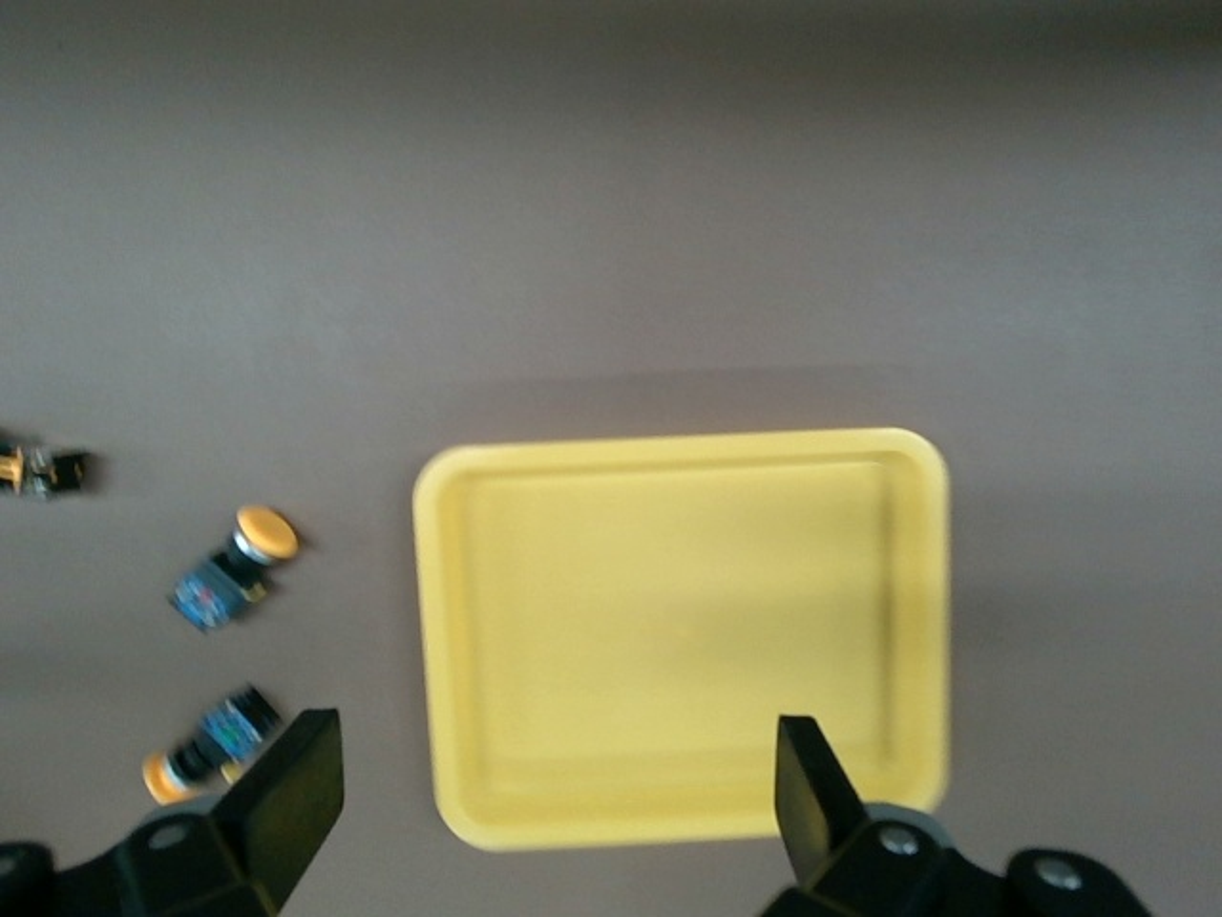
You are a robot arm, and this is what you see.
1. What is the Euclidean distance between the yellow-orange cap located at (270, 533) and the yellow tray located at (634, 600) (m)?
0.239 m
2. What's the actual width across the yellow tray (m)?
0.337 m
